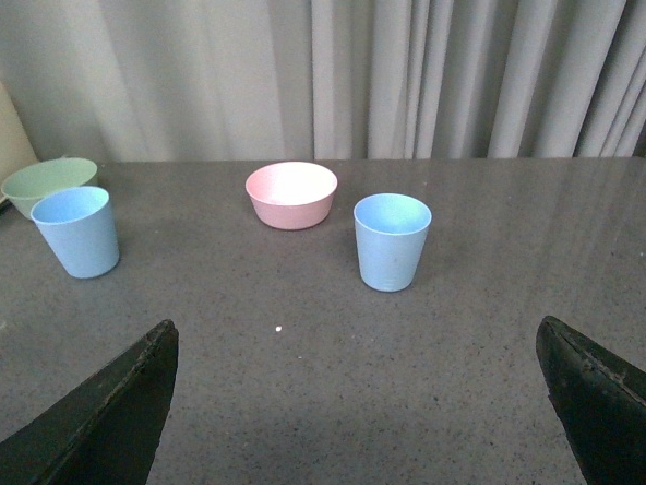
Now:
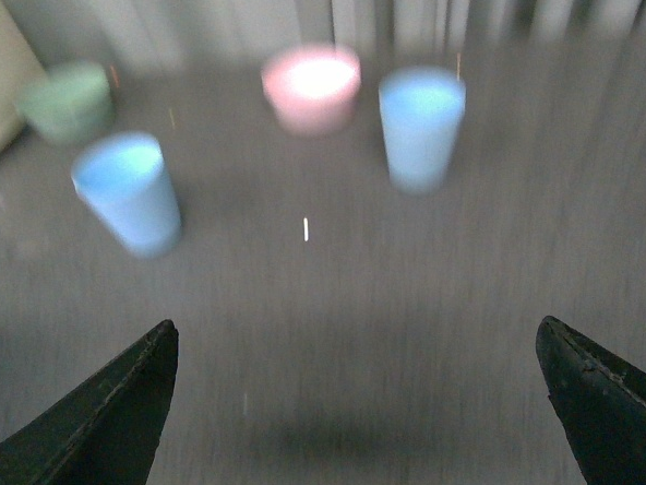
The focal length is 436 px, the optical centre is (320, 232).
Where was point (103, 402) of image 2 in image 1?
on the gripper
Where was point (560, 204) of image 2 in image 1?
[518, 316]
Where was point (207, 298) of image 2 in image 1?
hidden
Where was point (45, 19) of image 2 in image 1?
[47, 114]
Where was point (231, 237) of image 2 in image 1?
[203, 331]
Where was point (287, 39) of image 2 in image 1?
[271, 150]
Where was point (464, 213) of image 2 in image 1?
[430, 320]
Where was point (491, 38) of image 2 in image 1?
[454, 163]
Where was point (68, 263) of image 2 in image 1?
[28, 349]
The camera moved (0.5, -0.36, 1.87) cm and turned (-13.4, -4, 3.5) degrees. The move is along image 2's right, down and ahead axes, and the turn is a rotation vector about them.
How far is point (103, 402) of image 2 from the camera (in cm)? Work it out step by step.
In image 1: it moves with the camera, so can't triangulate
Depth by eye ≈ 7.1 cm
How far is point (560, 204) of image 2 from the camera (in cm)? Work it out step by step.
In image 1: (518, 316)
Lens distortion: small
Without the rotation = (518, 316) rotated by (13.4, 4, -3.5) degrees = (555, 201)
Shift in x = 555 − 560 = -5 px, too small to triangulate
Depth by eye ≈ 41.1 cm
